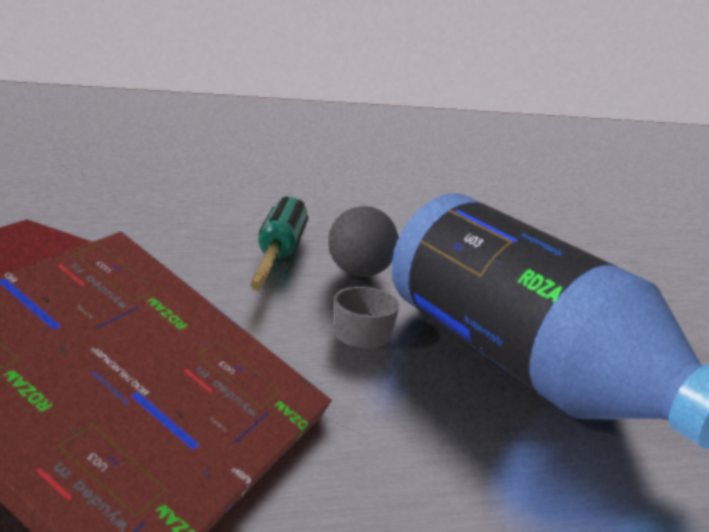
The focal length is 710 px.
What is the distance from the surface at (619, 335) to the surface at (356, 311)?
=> 14 cm
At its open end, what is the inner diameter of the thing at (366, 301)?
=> 3 cm
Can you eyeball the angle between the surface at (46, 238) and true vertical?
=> 90 degrees
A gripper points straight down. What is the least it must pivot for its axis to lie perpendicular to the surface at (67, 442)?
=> 22 degrees
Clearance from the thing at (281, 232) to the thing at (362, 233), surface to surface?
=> 2 cm
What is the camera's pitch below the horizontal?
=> 24 degrees
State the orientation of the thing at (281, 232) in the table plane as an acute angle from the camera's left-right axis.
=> 86 degrees
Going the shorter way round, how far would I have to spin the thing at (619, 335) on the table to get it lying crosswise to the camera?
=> 56 degrees
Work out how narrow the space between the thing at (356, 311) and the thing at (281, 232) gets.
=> 4 cm
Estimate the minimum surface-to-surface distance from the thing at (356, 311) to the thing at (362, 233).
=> 4 cm
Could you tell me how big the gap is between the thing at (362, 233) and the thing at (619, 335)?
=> 3 cm
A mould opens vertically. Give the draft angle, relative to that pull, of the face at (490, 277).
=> 31 degrees
